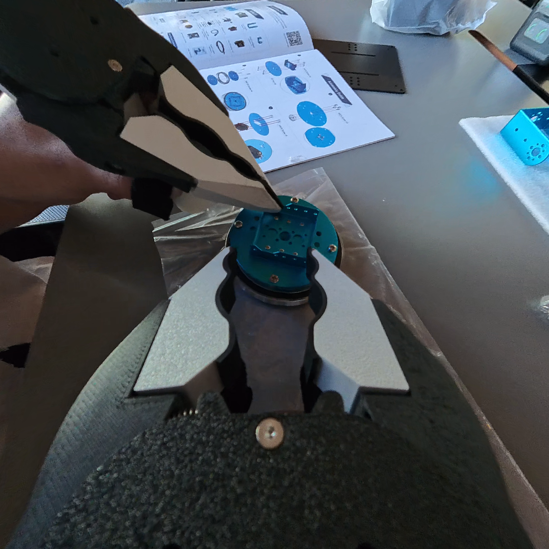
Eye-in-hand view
The disc at [294, 279] and the bracket at [267, 234] sit about 3.9 centimetres from each other.
Comparing the bracket at [267, 234] with the black plate at [368, 65], the object at greater depth is the black plate.
The range from the camera to the disc at [294, 279] is 15.8 centimetres.
The 3D distance between pixel [350, 171] and pixel [315, 265] comes to 17.5 centimetres.
Between pixel [36, 268] and pixel [315, 265], the one that comes first in depth is pixel [315, 265].
From the viewpoint of this photo, pixel [350, 171] is 24.5 centimetres away.
From the black plate at [368, 65] to pixel [36, 268] it is 48.8 centimetres.
The nearer to the camera, of pixel [262, 58] and pixel [296, 188], is pixel [296, 188].
